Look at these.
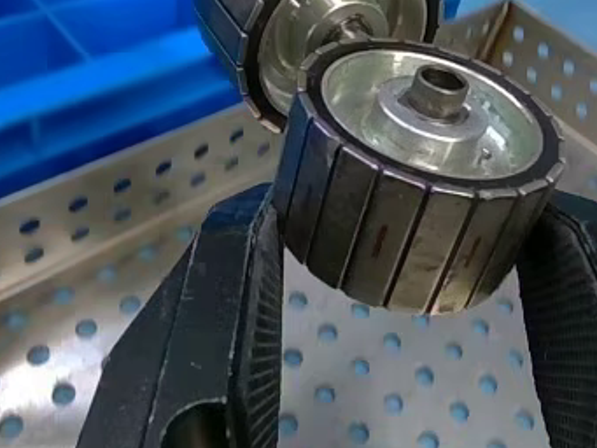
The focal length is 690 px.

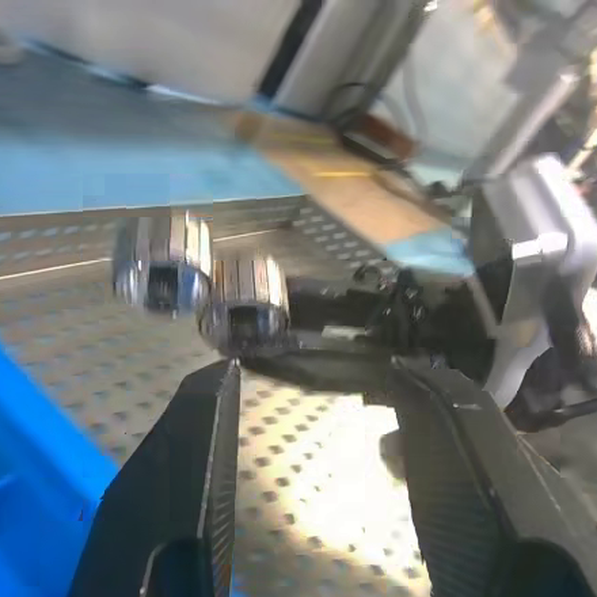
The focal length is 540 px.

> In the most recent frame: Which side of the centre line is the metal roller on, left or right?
left
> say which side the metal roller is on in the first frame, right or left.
right
